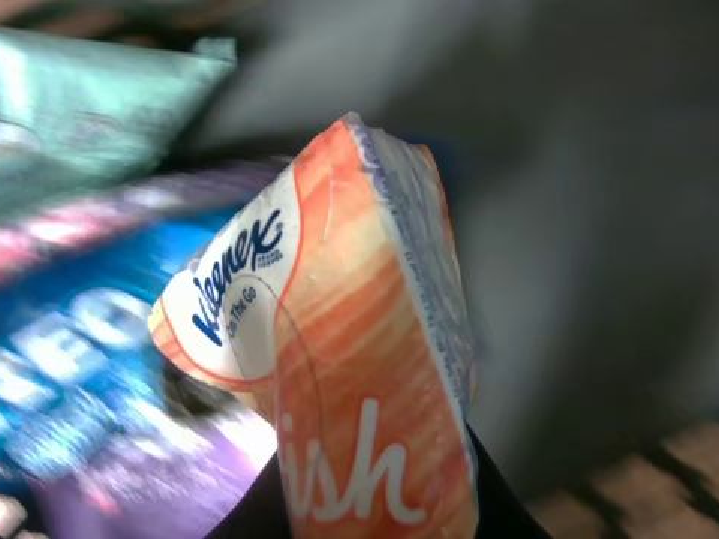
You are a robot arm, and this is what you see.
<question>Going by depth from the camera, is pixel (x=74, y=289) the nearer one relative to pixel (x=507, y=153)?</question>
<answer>yes</answer>
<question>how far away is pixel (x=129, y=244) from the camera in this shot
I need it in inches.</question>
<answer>5.4 inches</answer>
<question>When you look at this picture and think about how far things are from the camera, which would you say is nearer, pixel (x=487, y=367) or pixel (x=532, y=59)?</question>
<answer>pixel (x=532, y=59)</answer>
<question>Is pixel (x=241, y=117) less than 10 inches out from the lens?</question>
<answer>yes</answer>
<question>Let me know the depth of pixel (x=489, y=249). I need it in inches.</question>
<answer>7.7 inches</answer>
